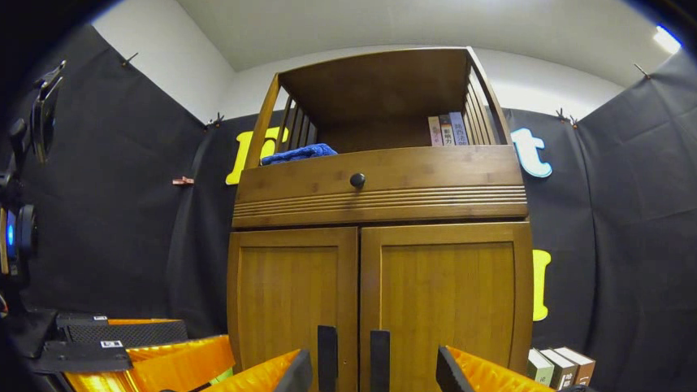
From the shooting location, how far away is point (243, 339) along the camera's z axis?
42.3cm

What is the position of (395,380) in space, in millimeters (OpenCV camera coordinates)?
(71, 337, 319)

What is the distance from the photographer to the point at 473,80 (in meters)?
0.651

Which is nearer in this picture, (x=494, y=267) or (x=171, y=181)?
(x=494, y=267)

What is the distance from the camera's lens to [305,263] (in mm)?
446

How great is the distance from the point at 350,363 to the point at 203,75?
2.276 meters

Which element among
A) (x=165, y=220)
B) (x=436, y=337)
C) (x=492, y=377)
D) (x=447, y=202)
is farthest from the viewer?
(x=165, y=220)

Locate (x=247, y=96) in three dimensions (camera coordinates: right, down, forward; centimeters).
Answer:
(-82.2, -93.7, 187.4)

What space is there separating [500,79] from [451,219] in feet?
5.644

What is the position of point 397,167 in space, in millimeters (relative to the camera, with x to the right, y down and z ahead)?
(87, -60, 462)

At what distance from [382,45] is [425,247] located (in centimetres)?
218.0

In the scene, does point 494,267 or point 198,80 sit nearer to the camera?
point 494,267

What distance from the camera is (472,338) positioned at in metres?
0.311

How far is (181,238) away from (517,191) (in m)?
1.219

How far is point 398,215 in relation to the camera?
0.425m

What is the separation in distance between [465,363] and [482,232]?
31.1 centimetres

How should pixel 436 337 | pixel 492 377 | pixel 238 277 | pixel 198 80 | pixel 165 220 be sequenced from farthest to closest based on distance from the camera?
pixel 198 80 > pixel 165 220 > pixel 238 277 > pixel 436 337 > pixel 492 377

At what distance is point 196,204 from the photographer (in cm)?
110.5

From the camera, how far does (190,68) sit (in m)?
1.493

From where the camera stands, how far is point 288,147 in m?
0.802

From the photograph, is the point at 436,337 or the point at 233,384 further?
the point at 436,337

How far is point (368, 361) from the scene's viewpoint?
34.3 cm

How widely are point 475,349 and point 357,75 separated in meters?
0.855
